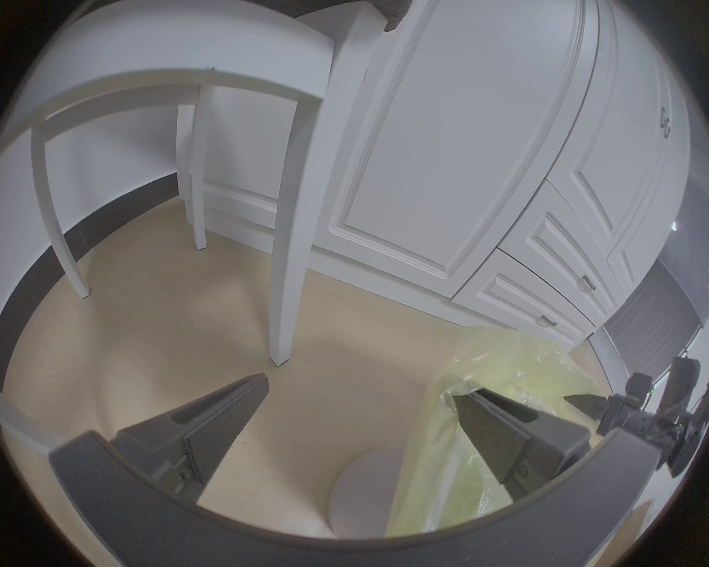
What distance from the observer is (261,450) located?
198mm

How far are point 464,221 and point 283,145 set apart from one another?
0.383 metres

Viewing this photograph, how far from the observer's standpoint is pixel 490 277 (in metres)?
0.411

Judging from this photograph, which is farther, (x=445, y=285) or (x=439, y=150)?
(x=445, y=285)

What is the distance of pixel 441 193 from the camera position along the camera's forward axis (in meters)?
0.320

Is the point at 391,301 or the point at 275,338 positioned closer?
the point at 275,338

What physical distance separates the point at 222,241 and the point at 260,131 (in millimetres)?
308

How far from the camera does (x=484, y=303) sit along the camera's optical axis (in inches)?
18.38

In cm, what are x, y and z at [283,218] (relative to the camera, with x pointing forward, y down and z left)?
(13.6, -5.0, 5.4)

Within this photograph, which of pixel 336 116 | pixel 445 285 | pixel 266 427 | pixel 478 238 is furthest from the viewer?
pixel 445 285

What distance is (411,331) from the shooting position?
1.546ft

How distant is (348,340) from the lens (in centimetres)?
39.0

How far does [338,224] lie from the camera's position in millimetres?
396

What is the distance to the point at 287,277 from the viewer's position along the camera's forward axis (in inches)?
6.64

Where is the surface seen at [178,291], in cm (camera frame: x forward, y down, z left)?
(31.3, 1.5, 36.8)

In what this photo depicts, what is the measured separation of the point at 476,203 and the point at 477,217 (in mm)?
29

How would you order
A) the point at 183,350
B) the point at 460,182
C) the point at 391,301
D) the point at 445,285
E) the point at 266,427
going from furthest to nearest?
the point at 391,301, the point at 445,285, the point at 460,182, the point at 183,350, the point at 266,427

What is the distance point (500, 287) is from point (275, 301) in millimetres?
516

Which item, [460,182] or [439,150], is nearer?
[439,150]

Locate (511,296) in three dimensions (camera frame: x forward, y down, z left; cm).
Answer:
(43.2, 3.2, -43.2)

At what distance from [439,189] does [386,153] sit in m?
0.117

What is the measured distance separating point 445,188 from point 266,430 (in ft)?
1.639

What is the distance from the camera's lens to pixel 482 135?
235 millimetres
